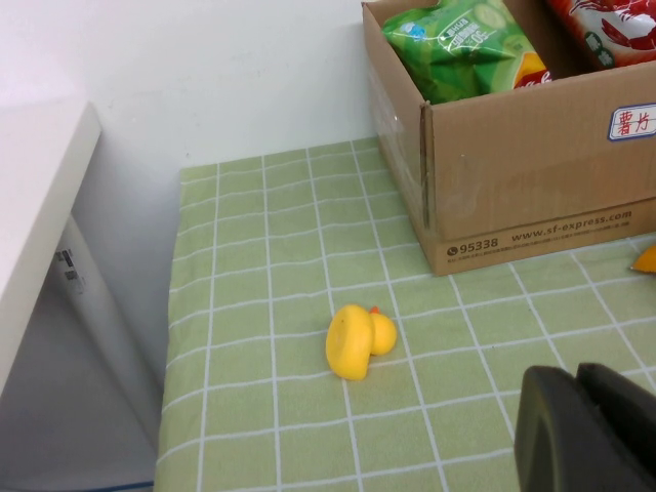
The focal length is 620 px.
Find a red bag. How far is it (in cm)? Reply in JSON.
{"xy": [613, 30], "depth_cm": 52.3}
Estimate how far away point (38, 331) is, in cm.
79.1
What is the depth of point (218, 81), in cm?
63.5
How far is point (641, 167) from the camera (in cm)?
46.9
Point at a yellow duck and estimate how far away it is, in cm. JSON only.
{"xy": [361, 333], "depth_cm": 43.2}
